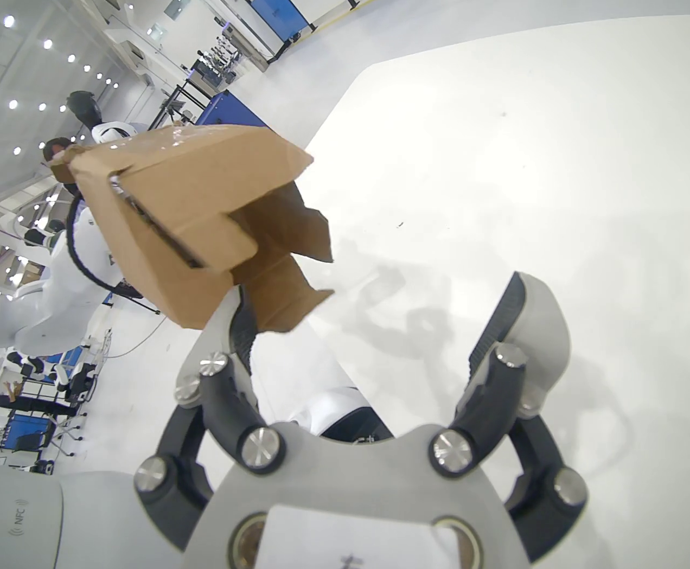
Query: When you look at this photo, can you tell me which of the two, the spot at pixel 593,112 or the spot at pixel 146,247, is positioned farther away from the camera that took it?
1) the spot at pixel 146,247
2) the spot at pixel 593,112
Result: 2
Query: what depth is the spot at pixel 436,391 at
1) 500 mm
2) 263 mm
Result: 2
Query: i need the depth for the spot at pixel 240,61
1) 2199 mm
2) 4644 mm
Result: 2
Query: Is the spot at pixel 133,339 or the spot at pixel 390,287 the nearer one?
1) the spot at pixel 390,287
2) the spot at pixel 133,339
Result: 1
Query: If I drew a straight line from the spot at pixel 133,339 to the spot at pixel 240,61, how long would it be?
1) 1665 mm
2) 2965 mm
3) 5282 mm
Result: 3
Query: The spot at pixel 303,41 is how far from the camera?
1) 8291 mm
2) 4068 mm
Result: 2
